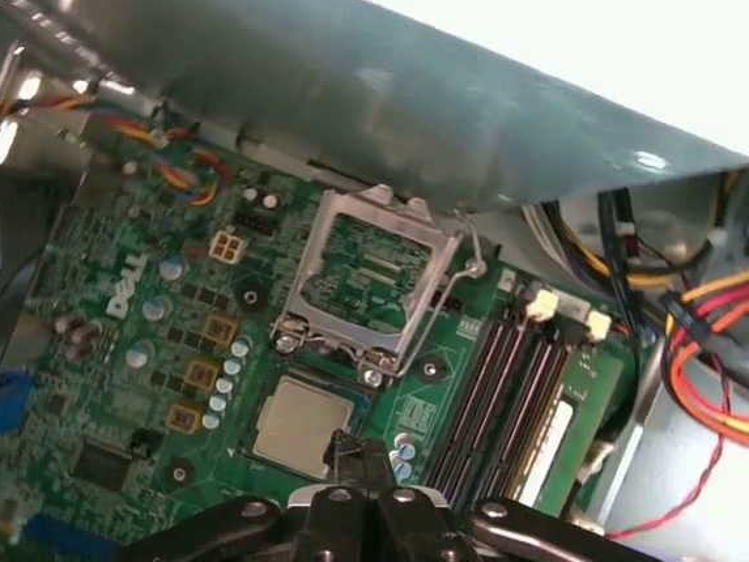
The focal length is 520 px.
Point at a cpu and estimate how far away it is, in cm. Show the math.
Location: (301, 421)
Edge pixels: (285, 465), (317, 387)
Size in pixels = √((317 - 285)² + (465 - 387)²) = 84 px
True size ≈ 3.3 cm
Distance = focal length × true size / size in pixels = 520 × 3.3 / 84 = 20.4 cm
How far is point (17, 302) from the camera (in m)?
0.149
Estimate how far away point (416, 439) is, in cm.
20.5
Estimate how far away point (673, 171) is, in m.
0.073
